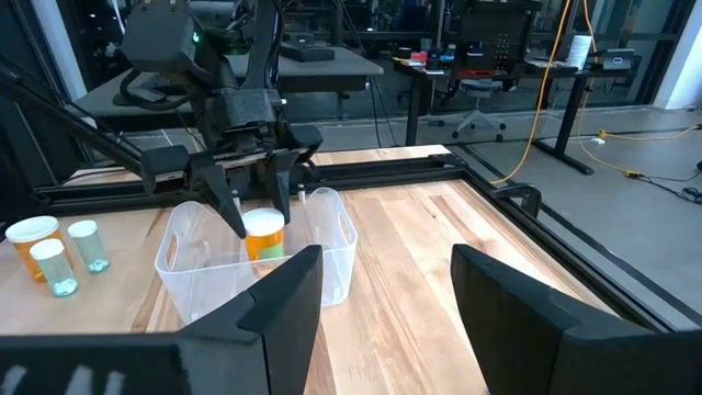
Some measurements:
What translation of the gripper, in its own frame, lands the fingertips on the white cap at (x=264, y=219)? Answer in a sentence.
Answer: It's 10.8 centimetres left, 9.4 centimetres down and 23.8 centimetres forward.
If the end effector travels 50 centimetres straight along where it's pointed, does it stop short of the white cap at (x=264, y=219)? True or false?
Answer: false
